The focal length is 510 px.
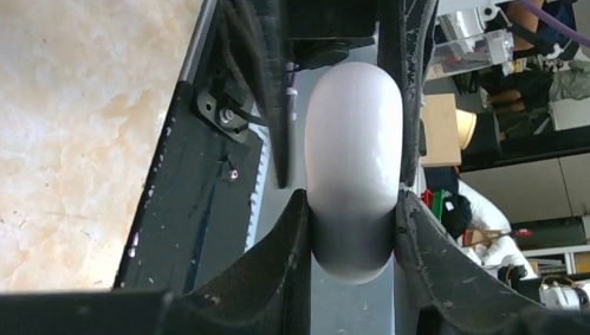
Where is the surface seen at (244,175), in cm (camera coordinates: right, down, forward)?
(-4.6, 0.7, 48.6)

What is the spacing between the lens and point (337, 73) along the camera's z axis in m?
0.12

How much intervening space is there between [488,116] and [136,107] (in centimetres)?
399.4

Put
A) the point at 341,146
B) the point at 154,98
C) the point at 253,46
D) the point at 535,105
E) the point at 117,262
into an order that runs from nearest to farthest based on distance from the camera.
the point at 341,146
the point at 253,46
the point at 117,262
the point at 154,98
the point at 535,105

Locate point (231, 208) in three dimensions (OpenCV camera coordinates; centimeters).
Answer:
(-5.5, 3.6, 46.4)

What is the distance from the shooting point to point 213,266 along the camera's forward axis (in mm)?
434

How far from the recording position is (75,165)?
13.62 inches

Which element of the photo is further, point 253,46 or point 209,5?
point 209,5

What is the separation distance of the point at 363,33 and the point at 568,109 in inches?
178.75

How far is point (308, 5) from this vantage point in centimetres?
19.5

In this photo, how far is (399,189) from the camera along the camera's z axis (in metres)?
0.14

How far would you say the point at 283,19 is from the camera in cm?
16.4

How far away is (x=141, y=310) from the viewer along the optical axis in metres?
0.04

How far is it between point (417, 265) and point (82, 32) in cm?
33.9

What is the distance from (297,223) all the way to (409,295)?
0.03 m

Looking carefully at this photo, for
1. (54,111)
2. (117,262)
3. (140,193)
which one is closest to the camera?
(54,111)

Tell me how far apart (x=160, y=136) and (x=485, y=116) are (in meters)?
3.98

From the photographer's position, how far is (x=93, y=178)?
0.36 meters

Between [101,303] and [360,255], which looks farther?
[360,255]

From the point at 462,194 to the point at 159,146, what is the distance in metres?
2.95

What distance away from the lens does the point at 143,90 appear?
1.330ft

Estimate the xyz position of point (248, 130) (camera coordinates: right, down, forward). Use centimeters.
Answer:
(-4.3, -3.6, 50.2)

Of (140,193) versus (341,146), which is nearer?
(341,146)
